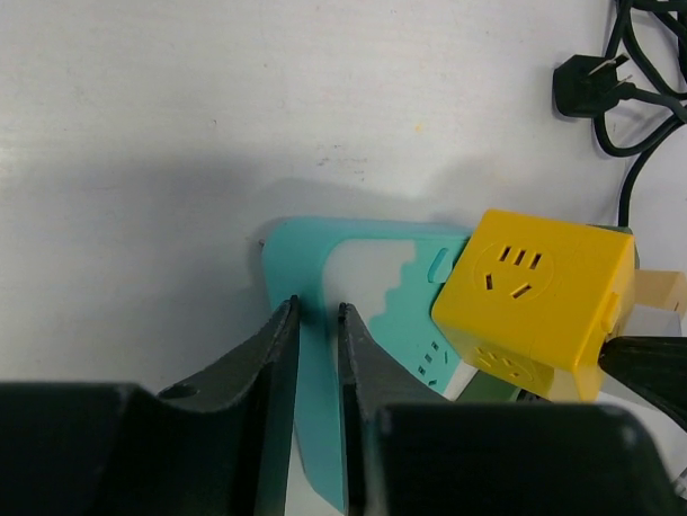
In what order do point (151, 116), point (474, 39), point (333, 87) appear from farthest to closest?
1. point (474, 39)
2. point (333, 87)
3. point (151, 116)

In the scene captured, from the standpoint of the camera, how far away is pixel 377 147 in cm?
21.1

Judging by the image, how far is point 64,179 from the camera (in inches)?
5.46

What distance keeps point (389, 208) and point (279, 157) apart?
0.064 m

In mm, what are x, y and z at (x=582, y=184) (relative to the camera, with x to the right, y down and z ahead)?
(177, -55, 327)

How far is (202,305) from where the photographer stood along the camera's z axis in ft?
0.555

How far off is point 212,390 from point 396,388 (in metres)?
0.032

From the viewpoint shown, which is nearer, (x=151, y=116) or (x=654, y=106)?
(x=151, y=116)

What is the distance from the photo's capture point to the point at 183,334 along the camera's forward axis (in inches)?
6.53

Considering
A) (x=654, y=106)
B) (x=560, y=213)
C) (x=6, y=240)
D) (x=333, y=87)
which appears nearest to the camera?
(x=6, y=240)

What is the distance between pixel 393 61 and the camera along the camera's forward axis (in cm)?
21.1

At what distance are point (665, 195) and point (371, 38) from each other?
0.365 metres

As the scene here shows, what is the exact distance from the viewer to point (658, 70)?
1.244ft

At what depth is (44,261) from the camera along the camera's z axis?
0.451 ft

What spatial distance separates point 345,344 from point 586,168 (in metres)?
0.298

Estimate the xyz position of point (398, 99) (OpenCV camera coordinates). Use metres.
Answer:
(0.027, -0.077, 0.215)

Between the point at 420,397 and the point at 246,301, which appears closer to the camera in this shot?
the point at 420,397

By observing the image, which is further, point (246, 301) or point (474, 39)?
point (474, 39)

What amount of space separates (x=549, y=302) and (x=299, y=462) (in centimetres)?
13.1

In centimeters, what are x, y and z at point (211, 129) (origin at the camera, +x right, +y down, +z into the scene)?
(-5.0, -4.8, 16.4)

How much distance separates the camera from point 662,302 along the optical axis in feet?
0.821

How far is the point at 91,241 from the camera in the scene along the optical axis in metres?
0.145

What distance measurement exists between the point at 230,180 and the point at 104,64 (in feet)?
0.183
